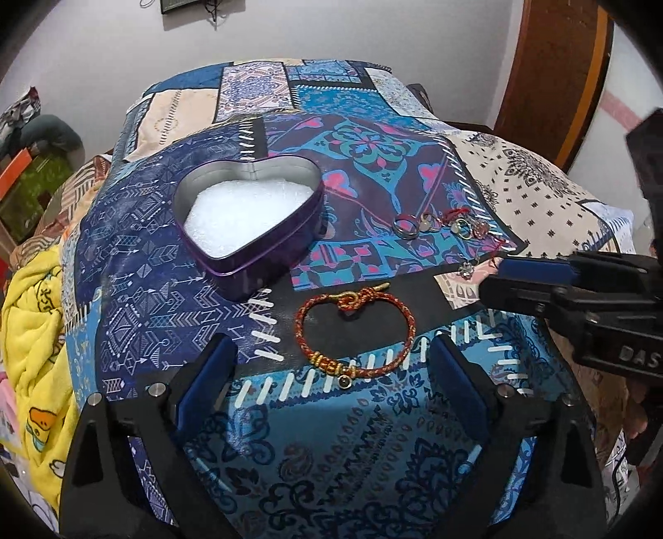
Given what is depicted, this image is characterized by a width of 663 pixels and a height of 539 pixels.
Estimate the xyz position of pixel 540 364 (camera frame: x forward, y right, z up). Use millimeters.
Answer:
(111, 130, -61)

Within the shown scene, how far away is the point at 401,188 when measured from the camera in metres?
0.200

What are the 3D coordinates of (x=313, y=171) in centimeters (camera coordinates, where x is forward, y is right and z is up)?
(16.1, -1.3, 6.3)

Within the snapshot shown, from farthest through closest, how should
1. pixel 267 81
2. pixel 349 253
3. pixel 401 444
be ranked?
pixel 267 81
pixel 349 253
pixel 401 444

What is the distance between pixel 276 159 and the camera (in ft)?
0.544

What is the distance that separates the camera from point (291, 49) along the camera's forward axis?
95.6 cm

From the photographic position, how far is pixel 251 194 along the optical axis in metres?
0.159

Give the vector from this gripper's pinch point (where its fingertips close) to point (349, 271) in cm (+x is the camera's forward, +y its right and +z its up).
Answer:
(1.9, 1.0, 3.2)

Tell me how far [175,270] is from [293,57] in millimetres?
1408

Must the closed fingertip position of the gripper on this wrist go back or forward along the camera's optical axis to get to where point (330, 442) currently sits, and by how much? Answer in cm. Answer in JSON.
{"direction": "back", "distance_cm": 4.2}

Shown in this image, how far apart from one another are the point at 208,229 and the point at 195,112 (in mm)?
472

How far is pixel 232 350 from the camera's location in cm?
10.6

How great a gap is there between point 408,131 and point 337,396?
0.285m

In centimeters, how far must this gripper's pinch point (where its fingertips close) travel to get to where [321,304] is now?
1.6

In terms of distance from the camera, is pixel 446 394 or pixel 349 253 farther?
pixel 349 253

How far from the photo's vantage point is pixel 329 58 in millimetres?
1048

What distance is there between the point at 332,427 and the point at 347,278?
0.267 feet

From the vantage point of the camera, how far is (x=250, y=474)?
75 mm

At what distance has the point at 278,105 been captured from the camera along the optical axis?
45.5 centimetres

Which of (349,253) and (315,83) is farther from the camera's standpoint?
(315,83)

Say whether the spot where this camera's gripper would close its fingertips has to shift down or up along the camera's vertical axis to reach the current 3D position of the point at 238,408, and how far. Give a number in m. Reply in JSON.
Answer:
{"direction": "down", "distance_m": 0.026}

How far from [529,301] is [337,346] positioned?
0.101m

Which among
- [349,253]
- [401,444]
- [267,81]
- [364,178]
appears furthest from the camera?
[267,81]

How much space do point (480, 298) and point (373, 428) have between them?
0.092 metres

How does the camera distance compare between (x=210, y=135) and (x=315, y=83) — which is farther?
(x=315, y=83)

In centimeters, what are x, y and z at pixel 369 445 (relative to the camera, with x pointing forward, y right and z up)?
(8.8, 1.6, -7.6)

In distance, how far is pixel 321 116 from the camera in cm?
24.8
